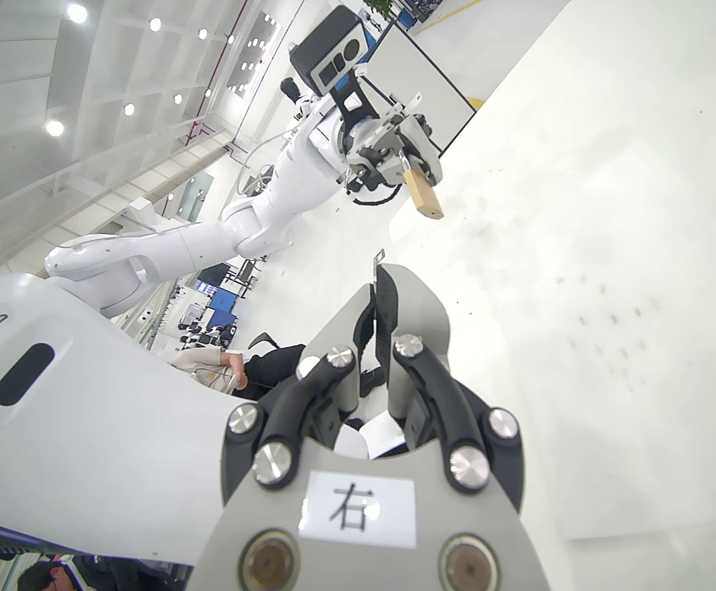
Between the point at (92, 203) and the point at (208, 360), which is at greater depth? the point at (92, 203)
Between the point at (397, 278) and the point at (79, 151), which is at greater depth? the point at (79, 151)
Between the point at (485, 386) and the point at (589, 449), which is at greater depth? the point at (485, 386)
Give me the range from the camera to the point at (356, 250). about 2.94 m
